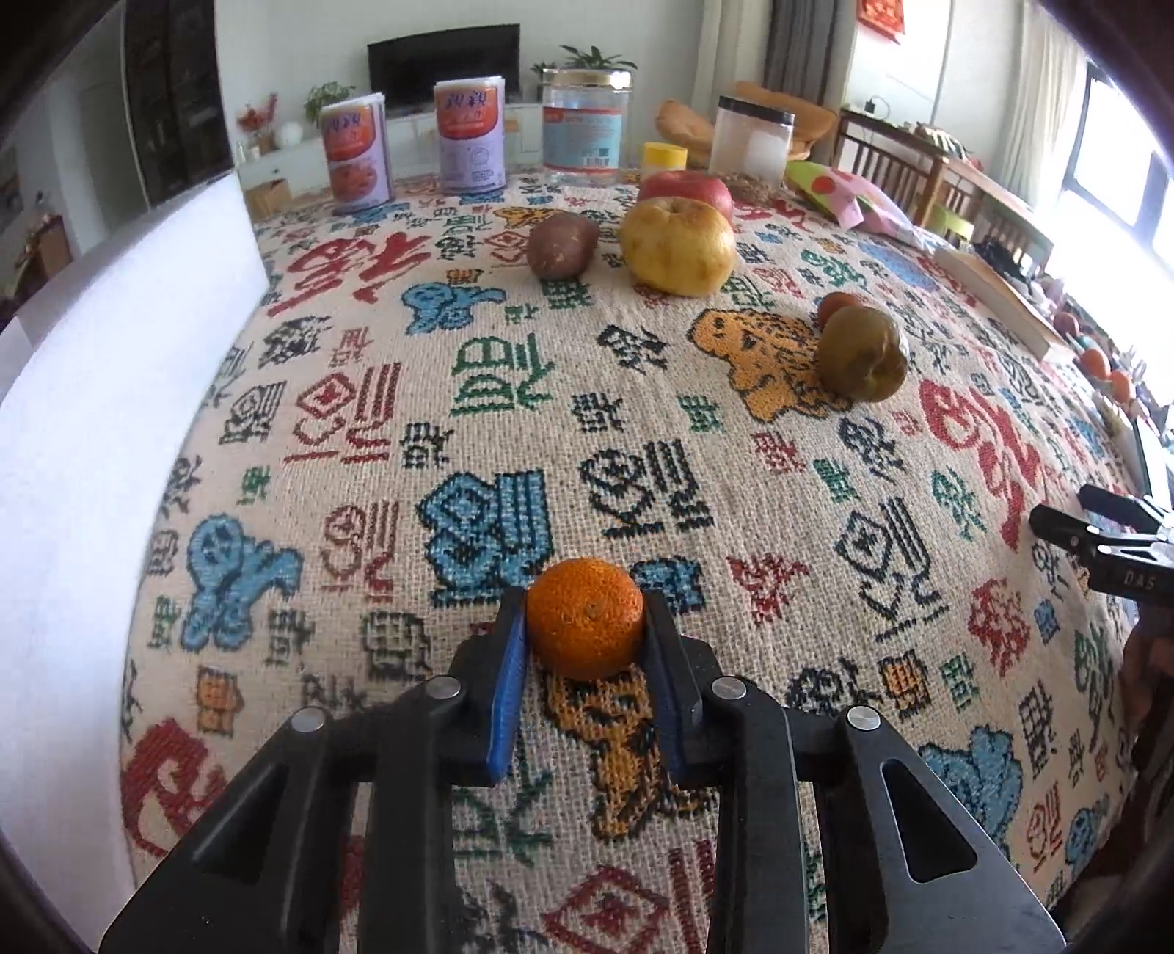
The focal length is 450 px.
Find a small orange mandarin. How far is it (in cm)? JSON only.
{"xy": [585, 615], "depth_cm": 10.1}
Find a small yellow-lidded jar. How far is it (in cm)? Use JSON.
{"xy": [665, 158], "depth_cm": 35.7}
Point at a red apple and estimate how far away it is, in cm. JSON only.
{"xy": [687, 193], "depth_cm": 23.9}
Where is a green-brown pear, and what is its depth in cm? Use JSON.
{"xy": [863, 353], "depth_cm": 16.6}
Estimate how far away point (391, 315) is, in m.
0.219
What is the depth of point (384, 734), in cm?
6.0
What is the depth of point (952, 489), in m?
0.163
